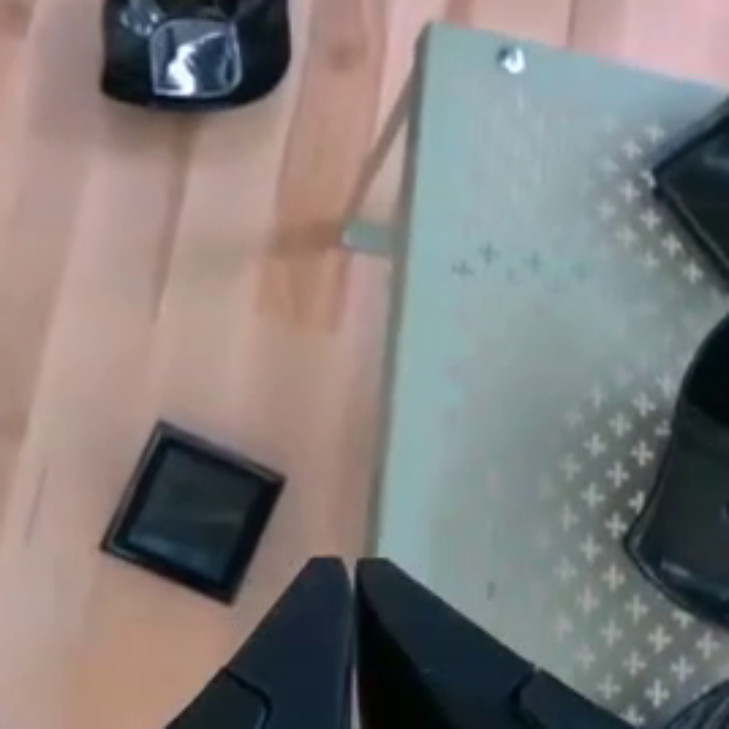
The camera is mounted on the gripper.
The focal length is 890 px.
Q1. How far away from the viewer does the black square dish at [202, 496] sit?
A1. 39.1 centimeters from the camera.

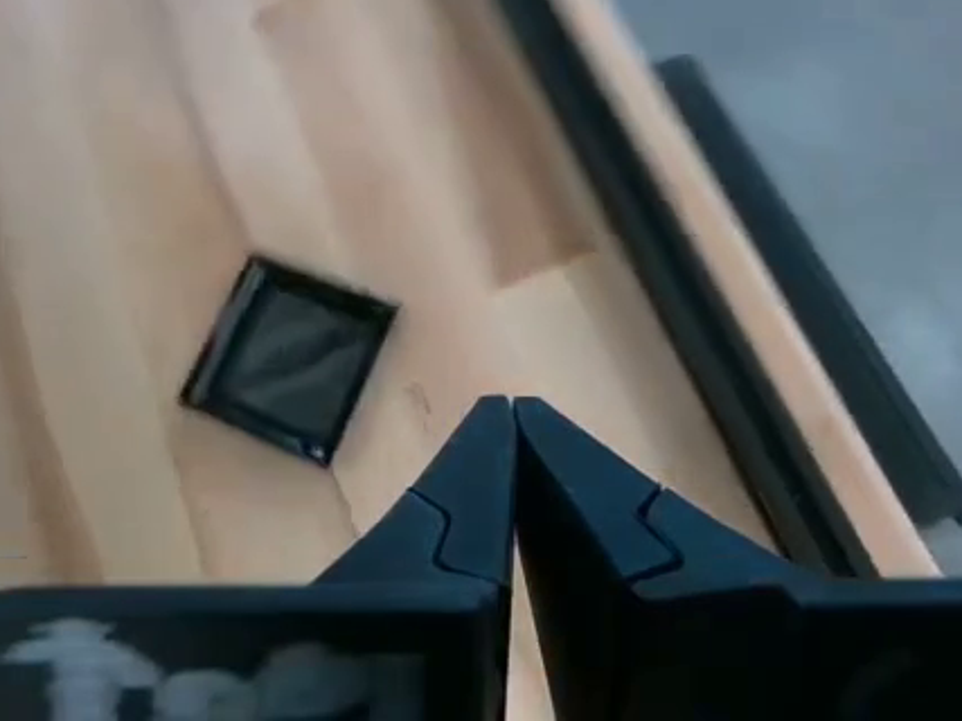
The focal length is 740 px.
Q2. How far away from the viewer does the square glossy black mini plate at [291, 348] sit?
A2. 27.2 centimeters from the camera.

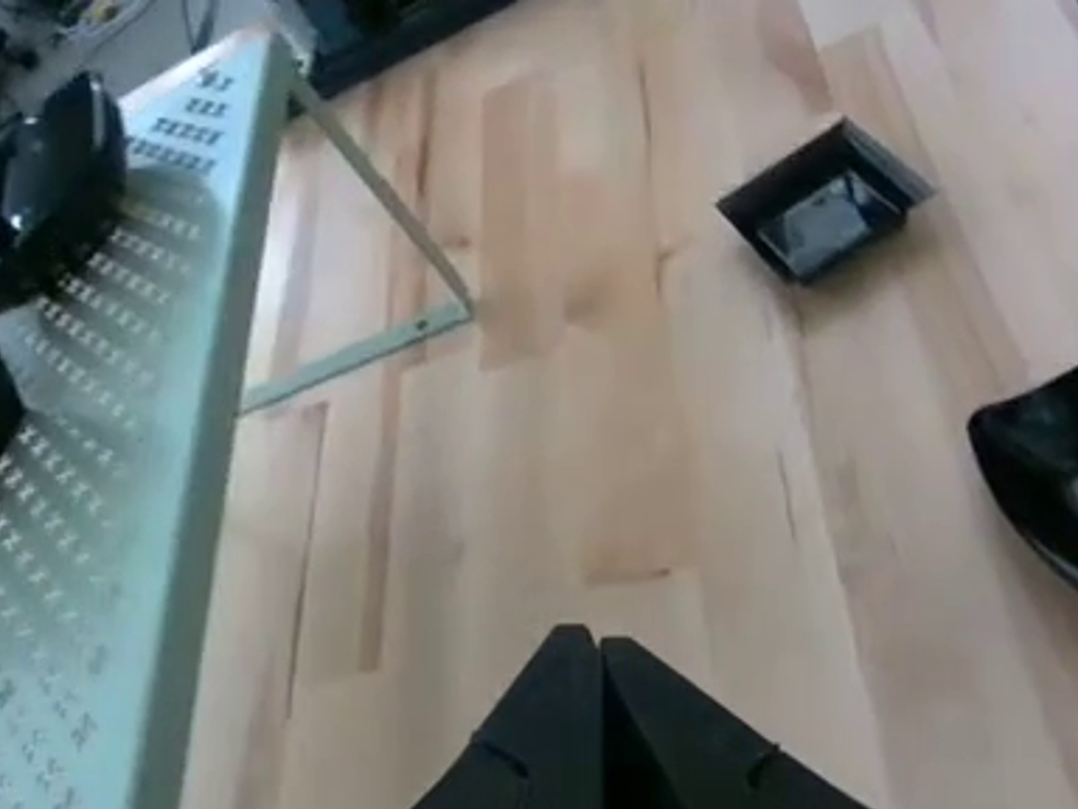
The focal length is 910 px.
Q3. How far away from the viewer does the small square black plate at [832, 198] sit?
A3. 35.8 centimeters from the camera.

